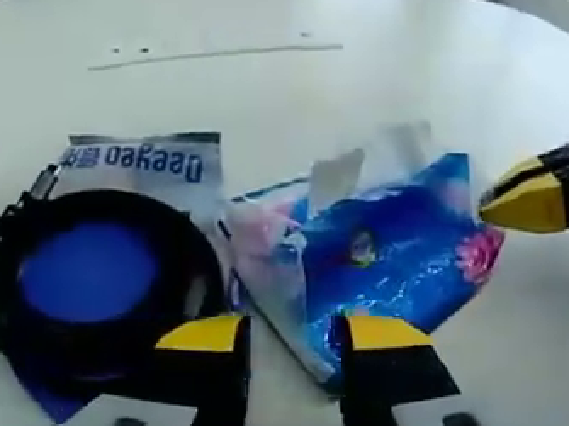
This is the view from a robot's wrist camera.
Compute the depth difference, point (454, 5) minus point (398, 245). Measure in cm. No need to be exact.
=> 63 cm
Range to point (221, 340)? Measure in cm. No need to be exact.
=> 10 cm
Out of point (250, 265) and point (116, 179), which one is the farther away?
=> point (116, 179)
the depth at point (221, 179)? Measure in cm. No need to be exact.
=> 20 cm
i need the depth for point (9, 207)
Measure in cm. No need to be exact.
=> 14 cm
